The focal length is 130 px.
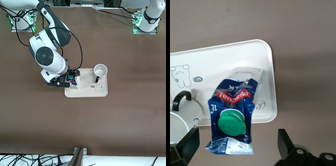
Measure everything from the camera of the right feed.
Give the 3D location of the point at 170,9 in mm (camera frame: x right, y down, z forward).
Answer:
(-196, -173, 308)

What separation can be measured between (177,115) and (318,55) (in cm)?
34.8

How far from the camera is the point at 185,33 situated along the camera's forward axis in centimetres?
32.1

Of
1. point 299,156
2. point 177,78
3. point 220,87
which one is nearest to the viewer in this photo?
point 299,156

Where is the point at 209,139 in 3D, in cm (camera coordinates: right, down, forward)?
(-13.6, 17.7, 41.5)

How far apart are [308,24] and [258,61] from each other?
0.441 feet

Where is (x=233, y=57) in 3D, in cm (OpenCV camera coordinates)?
(-4.7, -6.3, 32.6)

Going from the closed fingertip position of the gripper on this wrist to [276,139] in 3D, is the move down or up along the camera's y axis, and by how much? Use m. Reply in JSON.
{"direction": "down", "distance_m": 0.105}

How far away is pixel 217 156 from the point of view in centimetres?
43.8

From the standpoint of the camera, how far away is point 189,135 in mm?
127

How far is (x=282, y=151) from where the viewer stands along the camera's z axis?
0.423ft

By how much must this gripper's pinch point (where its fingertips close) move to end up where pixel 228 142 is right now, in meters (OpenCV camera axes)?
(-0.015, 0.014, 0.004)

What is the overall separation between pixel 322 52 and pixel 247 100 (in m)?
0.238

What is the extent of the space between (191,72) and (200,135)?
7.94 inches

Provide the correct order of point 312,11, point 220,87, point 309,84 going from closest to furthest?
point 220,87 < point 312,11 < point 309,84

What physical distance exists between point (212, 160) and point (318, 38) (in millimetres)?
483

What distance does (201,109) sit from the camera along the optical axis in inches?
14.81

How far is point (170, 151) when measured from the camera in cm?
10.3

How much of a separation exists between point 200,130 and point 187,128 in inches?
4.43

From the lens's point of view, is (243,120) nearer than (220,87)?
Yes

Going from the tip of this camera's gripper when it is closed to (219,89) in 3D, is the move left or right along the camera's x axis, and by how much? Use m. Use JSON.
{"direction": "left", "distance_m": 0.033}

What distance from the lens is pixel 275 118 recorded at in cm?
37.3

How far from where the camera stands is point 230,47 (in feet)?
1.048

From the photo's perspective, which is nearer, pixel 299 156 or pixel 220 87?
pixel 299 156

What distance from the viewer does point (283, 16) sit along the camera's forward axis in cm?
29.2

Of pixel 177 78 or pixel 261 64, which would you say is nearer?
pixel 261 64

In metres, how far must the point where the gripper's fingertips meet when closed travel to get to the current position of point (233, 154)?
0.033
